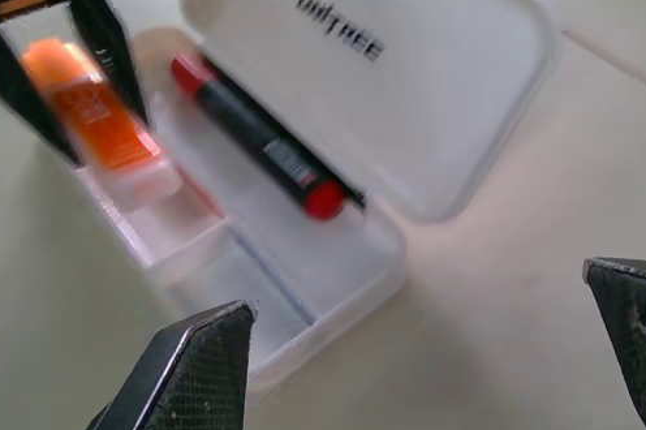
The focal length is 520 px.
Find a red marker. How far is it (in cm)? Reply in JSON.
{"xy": [313, 190], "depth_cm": 20.9}
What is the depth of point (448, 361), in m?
0.192
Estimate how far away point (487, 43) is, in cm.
17.9
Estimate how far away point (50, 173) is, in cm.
23.1
